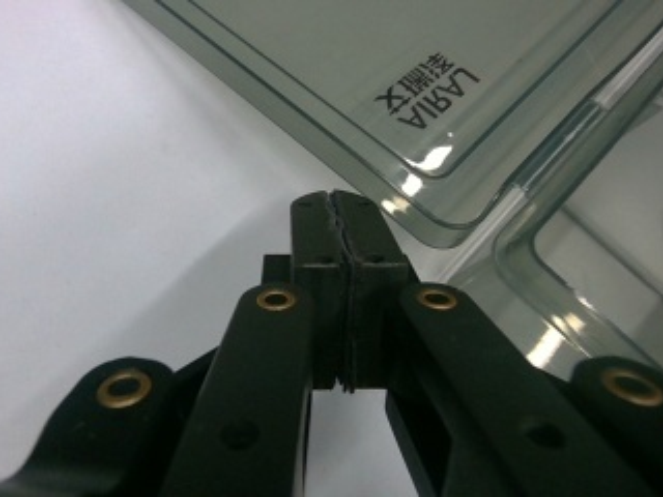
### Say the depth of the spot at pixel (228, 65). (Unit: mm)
about 128mm

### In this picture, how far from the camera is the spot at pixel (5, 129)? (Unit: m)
about 0.114m

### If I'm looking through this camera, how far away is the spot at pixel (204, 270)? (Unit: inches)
about 4.4in

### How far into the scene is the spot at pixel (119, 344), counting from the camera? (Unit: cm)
about 10.3cm

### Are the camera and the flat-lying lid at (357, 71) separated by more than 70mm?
yes

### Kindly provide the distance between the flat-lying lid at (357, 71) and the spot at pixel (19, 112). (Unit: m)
about 0.096m

